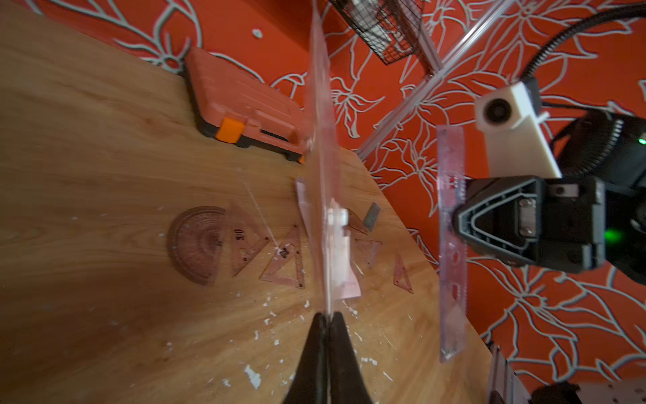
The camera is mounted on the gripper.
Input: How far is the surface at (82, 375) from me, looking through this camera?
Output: ~14.8 centimeters.
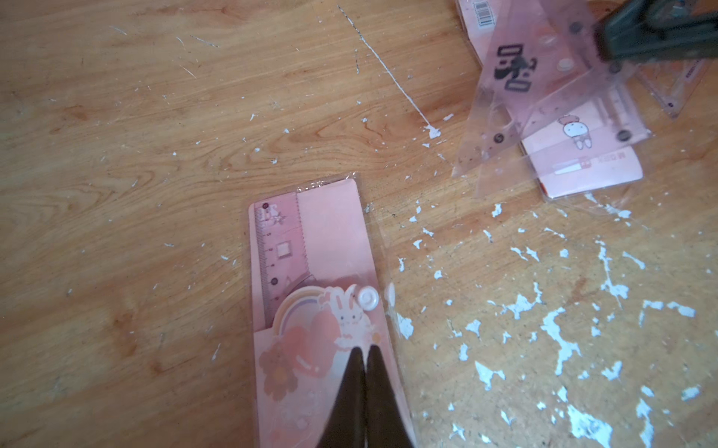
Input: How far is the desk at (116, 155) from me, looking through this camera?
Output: ~19.4 centimeters.
